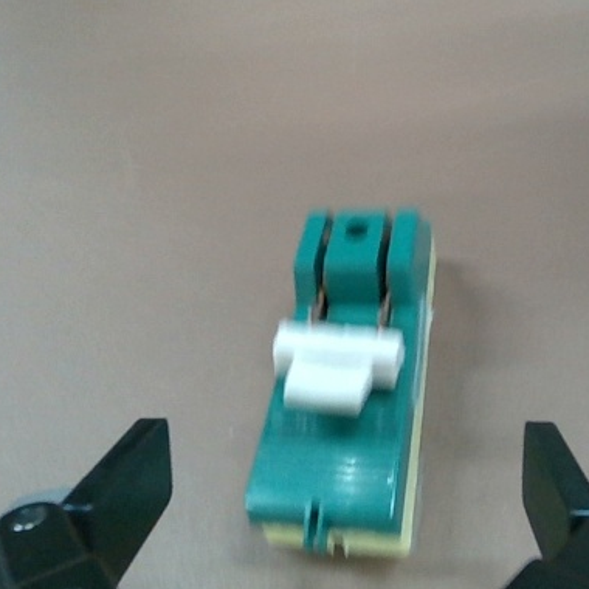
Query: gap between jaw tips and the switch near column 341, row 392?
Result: 0.017m
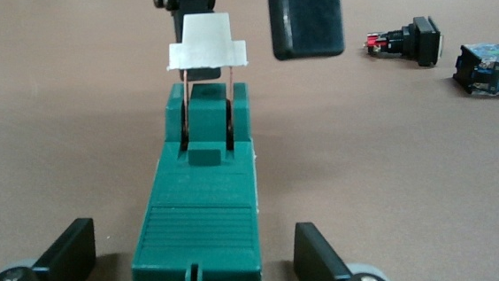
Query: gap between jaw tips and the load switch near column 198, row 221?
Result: 0.045m
